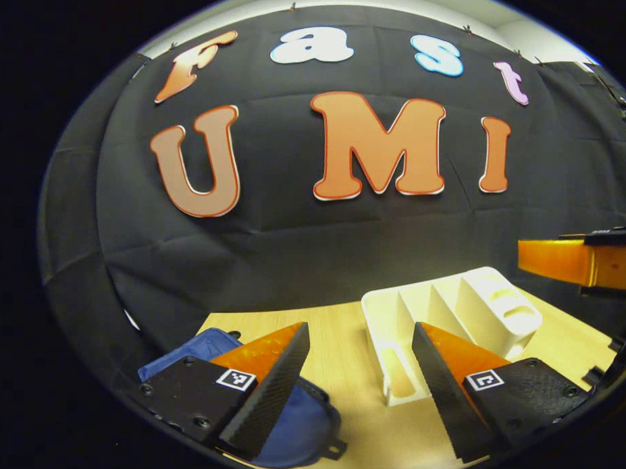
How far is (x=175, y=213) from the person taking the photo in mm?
559

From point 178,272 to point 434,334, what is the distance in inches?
30.51

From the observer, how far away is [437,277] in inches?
25.02

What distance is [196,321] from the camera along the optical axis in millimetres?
706

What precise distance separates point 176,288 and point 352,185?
2.403ft

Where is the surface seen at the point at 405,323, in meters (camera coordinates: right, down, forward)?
(0.194, 0.225, 0.401)

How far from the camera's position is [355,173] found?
493 mm

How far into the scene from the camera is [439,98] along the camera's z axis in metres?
0.384

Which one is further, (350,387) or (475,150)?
(475,150)

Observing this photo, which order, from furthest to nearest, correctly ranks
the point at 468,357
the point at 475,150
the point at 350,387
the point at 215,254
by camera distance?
1. the point at 215,254
2. the point at 475,150
3. the point at 350,387
4. the point at 468,357

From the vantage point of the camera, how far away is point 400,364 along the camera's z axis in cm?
36.9

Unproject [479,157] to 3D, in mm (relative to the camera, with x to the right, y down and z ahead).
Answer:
(468, -267, 448)

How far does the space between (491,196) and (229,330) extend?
99.7 cm

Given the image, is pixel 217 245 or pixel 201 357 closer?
pixel 201 357

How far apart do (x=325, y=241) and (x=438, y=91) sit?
1.892ft

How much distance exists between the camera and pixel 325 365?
0.428m

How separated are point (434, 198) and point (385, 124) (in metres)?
0.266

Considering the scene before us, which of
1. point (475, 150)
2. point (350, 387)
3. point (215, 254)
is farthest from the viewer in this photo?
point (215, 254)

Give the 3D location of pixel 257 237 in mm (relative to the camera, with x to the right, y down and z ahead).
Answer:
(-155, 10, 583)

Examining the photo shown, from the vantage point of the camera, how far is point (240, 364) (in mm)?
85

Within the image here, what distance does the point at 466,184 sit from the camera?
0.486m

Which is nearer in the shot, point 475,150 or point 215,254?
point 475,150

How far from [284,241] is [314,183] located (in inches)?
7.71
